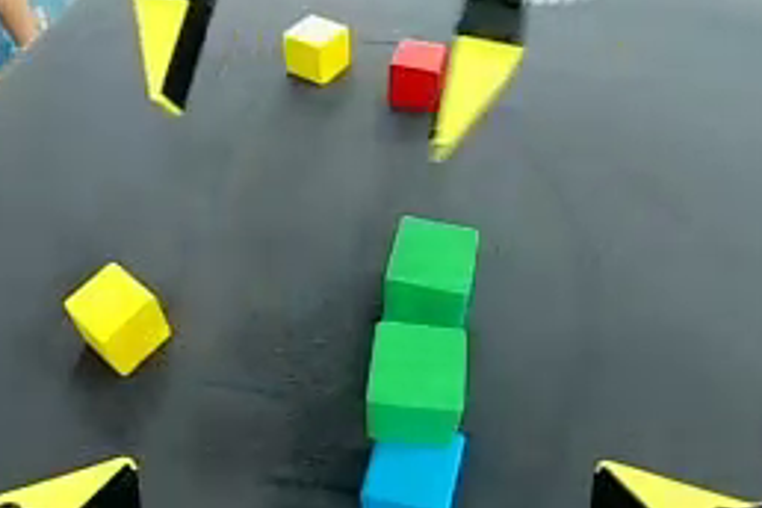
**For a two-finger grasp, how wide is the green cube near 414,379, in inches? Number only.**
1.2

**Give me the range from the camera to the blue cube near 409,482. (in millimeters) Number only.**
198

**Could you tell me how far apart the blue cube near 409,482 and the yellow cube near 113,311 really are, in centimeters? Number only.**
14.0

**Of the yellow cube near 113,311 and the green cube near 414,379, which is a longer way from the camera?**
yellow cube

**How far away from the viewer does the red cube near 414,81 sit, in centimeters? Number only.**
35.6

